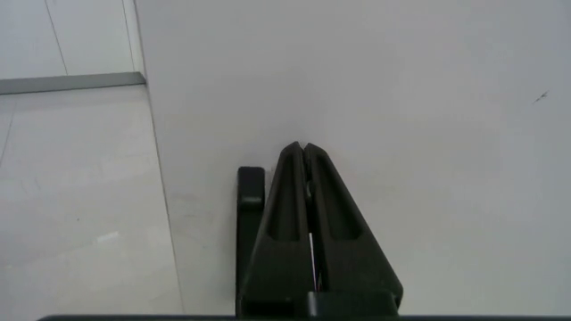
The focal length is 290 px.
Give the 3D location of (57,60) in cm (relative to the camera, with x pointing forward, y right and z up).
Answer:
(146.8, -116.1, 52.4)

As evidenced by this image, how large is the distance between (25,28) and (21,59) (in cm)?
14.9

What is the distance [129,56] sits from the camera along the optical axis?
1.61 metres

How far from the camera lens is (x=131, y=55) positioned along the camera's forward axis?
161.6cm

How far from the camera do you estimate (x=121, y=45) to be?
1.58 m

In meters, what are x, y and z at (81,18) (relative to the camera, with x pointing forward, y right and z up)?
(1.455, -1.029, 0.733)

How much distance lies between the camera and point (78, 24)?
1.46 m

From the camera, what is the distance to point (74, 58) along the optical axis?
58.95 inches

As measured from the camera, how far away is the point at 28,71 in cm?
143.2

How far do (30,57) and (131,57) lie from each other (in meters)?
0.45

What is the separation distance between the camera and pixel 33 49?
141.3cm

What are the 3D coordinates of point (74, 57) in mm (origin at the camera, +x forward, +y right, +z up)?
(1496, -1094, 548)

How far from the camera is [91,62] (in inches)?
60.53

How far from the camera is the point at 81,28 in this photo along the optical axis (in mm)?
1467
